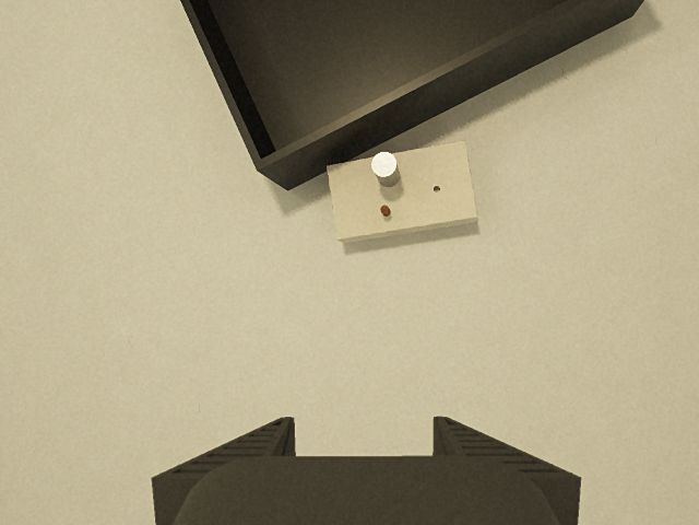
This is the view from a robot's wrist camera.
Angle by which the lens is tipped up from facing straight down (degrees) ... 10
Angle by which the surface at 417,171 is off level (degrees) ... 0
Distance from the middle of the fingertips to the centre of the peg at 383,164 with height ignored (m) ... 0.121
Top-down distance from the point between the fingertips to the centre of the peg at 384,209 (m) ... 0.097
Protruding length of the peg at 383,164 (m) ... 0.034
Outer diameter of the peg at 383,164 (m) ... 0.015
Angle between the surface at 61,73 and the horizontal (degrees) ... 0
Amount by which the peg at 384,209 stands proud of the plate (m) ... 0.012
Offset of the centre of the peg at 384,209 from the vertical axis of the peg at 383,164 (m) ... 0.024
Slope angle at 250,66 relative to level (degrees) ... 0
